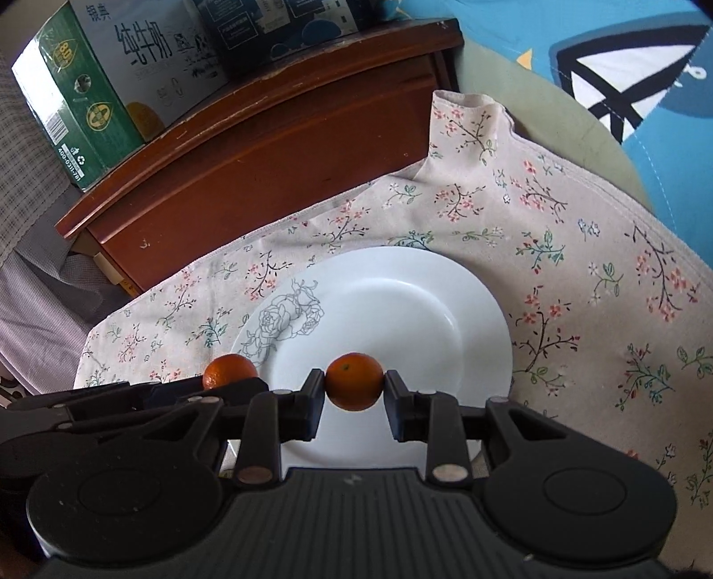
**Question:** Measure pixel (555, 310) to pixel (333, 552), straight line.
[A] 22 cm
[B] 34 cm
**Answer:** A

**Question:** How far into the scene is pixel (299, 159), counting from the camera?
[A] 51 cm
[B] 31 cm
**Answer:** B

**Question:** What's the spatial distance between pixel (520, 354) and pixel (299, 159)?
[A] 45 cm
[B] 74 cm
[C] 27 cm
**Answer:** C

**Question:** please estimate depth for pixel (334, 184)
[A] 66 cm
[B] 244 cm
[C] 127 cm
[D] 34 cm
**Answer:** D

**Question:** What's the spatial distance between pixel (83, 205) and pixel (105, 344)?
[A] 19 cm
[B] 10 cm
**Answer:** A

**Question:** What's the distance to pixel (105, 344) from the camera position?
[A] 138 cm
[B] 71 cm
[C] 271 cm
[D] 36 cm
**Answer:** D

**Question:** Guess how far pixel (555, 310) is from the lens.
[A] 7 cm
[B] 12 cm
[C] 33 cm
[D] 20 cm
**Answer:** D

